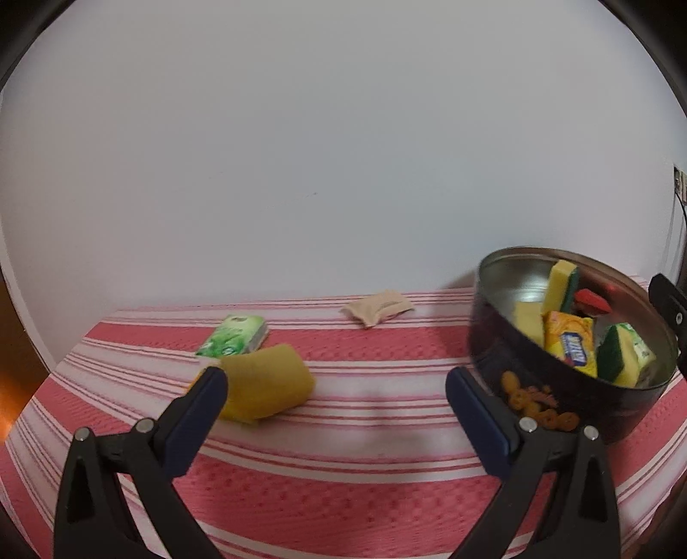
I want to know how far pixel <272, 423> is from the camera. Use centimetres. 20.0 cm
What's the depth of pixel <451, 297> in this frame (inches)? 13.5 in
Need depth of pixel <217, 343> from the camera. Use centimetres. 25.4 cm
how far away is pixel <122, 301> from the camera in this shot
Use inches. 17.5 in
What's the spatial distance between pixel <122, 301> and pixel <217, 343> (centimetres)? 40.1 cm
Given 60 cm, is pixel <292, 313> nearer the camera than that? yes
